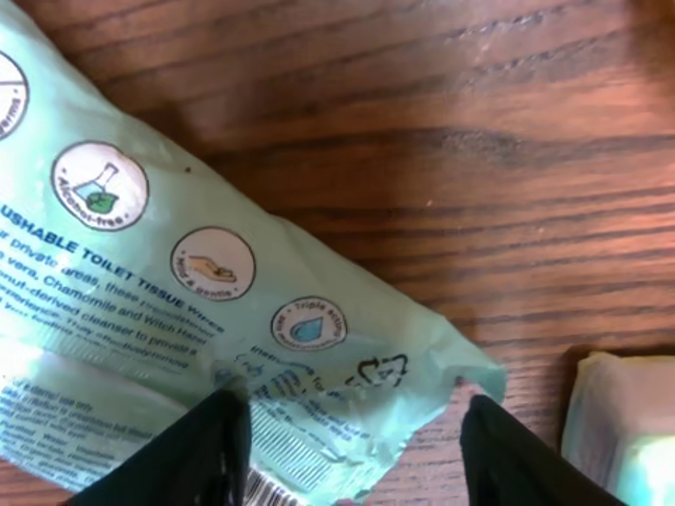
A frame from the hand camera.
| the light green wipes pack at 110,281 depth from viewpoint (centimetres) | 7.9 |
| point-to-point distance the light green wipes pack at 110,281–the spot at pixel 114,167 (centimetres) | 2.0 |
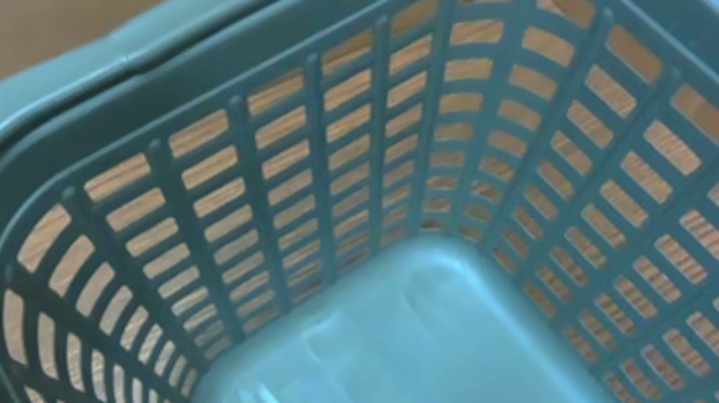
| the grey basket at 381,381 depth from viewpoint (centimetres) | 41.7 |
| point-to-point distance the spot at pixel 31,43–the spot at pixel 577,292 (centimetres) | 35.6 |
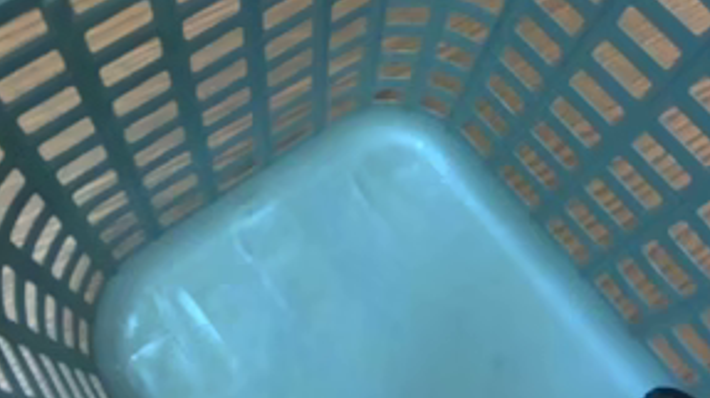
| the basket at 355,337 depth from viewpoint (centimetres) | 41.5 |
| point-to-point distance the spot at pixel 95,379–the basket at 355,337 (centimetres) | 13.0 |
